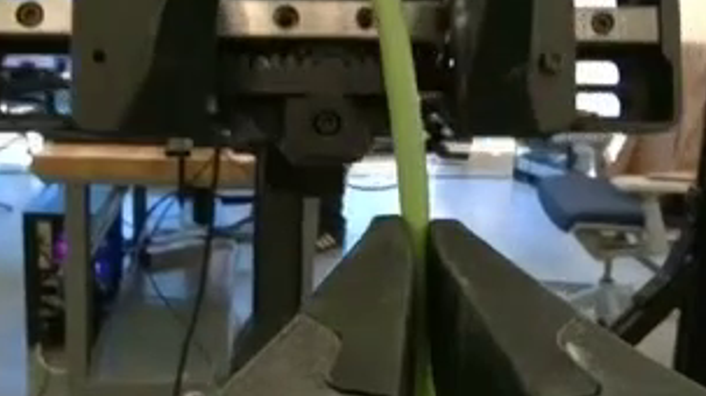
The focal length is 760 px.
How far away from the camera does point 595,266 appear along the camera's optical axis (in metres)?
3.487

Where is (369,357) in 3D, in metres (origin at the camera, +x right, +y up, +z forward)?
(0.001, -0.014, 0.067)

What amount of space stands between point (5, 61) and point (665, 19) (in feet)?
0.583

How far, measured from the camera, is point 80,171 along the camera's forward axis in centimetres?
181.8

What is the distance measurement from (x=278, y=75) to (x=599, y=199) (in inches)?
105.35

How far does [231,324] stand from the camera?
2652mm

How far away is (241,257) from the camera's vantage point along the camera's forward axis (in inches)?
125.54

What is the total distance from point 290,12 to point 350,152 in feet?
0.133

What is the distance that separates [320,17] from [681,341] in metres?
0.572

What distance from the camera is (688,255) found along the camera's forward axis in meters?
0.626

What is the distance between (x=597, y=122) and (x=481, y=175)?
4.943m

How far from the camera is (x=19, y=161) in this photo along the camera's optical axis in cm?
459.0

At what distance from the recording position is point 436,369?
0.305 feet

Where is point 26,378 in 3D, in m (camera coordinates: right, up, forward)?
(-1.015, -0.556, 2.394)

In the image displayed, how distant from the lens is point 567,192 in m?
2.845

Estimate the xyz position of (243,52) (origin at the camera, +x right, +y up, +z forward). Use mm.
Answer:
(-29, 38, 195)

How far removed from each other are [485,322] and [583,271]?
3.541 m

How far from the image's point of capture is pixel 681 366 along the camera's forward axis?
0.655m
